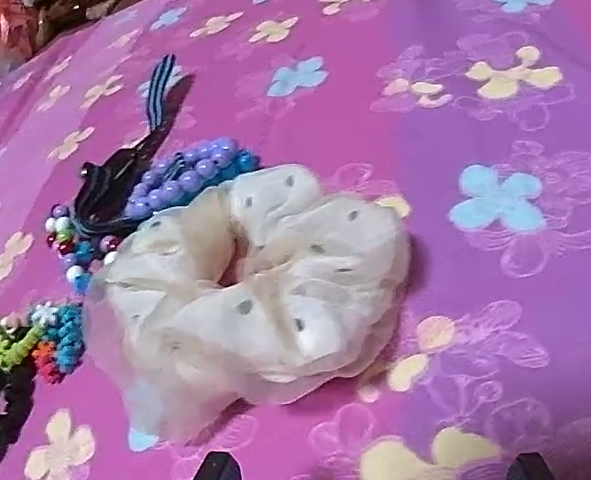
Input: What's nearer the camera in this picture, the spot at pixel (73,336) or the spot at pixel (351,225)?
Output: spot at pixel (351,225)
Input: Camera distance of the spot at pixel (488,346)? Give it in centimeters. Digits only.
Output: 15.8
Input: Please report the distance between the lens and the spot at pixel (392,441). Give it in centimeters. Digits only.
Output: 15.0
Input: closest to cam between the spot at pixel (354,204) and the spot at pixel (345,361)?
Output: spot at pixel (345,361)
